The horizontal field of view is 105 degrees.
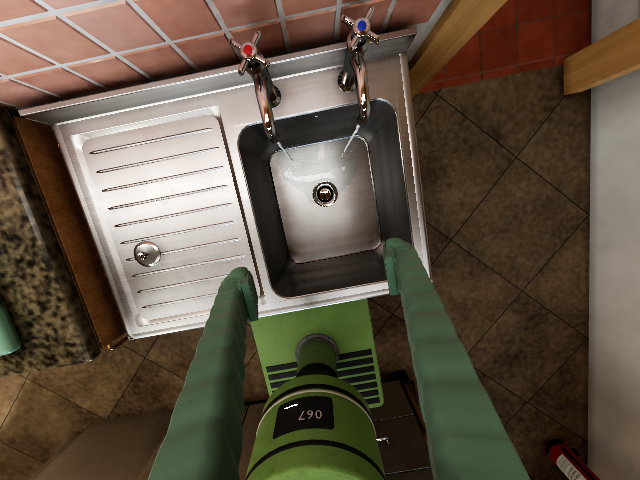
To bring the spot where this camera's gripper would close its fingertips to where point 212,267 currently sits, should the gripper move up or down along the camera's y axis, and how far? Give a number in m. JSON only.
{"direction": "down", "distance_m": 0.041}

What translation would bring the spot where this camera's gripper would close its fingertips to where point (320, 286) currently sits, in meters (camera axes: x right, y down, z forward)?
(0.002, 0.099, 0.460)

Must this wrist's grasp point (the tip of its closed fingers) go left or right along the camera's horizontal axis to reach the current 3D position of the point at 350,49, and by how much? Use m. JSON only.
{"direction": "right", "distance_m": 0.049}

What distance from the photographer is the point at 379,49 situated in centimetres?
52.3

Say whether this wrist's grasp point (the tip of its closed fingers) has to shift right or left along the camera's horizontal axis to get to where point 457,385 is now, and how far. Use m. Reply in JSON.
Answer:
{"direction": "right", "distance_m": 0.041}

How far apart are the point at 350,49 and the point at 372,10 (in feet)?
0.206

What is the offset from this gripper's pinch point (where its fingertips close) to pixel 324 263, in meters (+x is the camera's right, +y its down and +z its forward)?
(0.017, 0.053, 0.651)

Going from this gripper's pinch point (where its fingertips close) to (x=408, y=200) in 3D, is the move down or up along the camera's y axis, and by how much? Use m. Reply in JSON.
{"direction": "up", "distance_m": 0.129}

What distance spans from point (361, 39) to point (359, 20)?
23mm

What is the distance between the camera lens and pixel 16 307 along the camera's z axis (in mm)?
570

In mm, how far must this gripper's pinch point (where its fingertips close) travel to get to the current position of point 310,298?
442

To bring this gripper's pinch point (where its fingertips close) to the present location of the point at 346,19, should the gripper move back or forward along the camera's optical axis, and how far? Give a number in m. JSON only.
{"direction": "forward", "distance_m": 0.149}

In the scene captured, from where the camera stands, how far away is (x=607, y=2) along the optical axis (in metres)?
1.244

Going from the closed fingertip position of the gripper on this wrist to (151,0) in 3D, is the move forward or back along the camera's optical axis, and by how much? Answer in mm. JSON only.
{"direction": "forward", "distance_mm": 110}

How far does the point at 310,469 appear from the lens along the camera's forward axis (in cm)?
48.0

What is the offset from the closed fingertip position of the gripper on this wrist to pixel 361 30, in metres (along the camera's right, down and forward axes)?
(0.064, -0.354, 0.147)

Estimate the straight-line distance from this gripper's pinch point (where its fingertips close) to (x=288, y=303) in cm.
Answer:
45.6

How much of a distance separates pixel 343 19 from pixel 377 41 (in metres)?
0.062

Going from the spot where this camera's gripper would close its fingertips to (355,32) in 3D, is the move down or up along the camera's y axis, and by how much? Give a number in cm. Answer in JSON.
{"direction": "up", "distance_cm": 35.3}

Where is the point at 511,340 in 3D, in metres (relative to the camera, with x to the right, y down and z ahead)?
(1.293, 0.679, 1.661)
